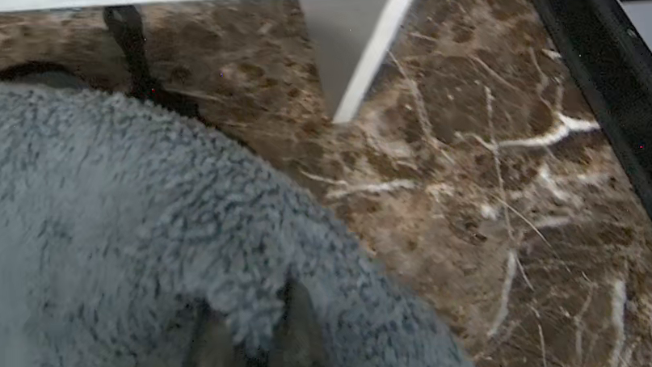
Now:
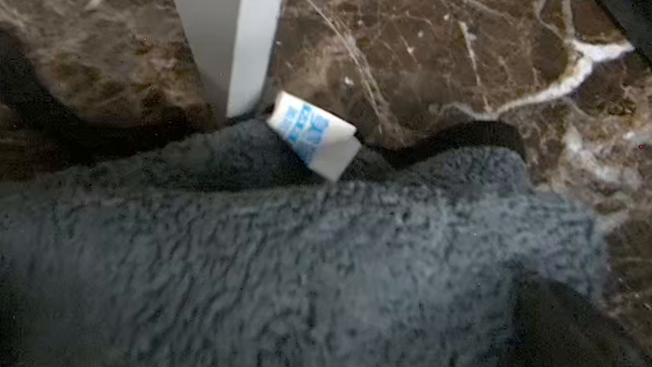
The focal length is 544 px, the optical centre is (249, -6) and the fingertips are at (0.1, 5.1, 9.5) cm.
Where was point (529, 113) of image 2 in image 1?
[519, 150]
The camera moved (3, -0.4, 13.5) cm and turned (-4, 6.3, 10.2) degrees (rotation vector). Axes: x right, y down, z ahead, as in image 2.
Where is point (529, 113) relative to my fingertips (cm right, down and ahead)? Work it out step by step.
In image 1: (519, 150)
Lens distortion: small
Without the rotation = (519, 150) rotated by (4, -6.3, -10.2) degrees = (463, 62)
Parallax in x = 463 − 529 = -66 px
Pixels from centre = 463 − 249 = 214 px
Depth = (focal length × move right − pixels from centre × move ahead) ÷ parallax = (544 × 3 − 214 × 13.5) ÷ (-66) = (1632 − 2889) ÷ (-66) = -1257 ÷ (-66) = 19.0 cm
Right of the camera ≈ 9.8 cm
Down from the camera ≈ 3.9 cm
From the fingertips = (right, down, depth) − fingertips = (9.8, 3.9, 19.0) − (0.1, 5.1, 9.5) = (9.7, -1.2, 9.5) cm
Would the fingertips close on that exact spot? no
